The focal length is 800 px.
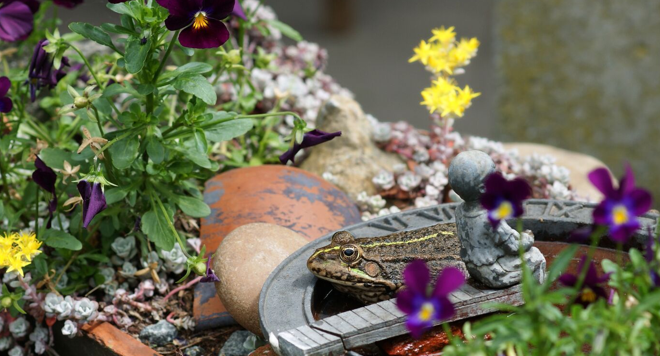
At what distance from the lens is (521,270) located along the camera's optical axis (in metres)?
1.74

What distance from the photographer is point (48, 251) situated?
241cm

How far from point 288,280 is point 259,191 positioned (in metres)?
0.65

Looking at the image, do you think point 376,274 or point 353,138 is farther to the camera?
point 353,138

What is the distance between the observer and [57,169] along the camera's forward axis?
220 centimetres

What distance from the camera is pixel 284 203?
8.16 ft

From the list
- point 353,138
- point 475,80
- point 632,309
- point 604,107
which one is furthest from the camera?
point 475,80

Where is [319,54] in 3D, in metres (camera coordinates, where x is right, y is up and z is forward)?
(-0.05, 0.53, 3.42)

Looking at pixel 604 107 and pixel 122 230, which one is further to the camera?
pixel 604 107

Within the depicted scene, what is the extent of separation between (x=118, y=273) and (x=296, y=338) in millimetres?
997

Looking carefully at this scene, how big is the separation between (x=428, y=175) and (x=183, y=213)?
84 centimetres

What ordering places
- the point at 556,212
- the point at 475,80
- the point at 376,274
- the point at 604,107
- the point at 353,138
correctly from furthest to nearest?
the point at 475,80
the point at 604,107
the point at 353,138
the point at 556,212
the point at 376,274

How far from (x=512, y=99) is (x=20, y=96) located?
9.28 ft

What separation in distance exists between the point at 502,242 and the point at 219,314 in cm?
94

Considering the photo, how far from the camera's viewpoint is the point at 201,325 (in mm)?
2292

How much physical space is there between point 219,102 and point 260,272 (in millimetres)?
1168

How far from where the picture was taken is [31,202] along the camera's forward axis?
2.40 meters

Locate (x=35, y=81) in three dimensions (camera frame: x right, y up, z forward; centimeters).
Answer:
(-83, 27, 228)

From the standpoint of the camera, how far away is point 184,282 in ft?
8.00

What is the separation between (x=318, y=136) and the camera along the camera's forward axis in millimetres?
2046

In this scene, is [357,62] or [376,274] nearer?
[376,274]

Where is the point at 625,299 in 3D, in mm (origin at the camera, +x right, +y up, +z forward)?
(501, -206, 1347)

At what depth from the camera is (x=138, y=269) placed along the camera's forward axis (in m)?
2.48
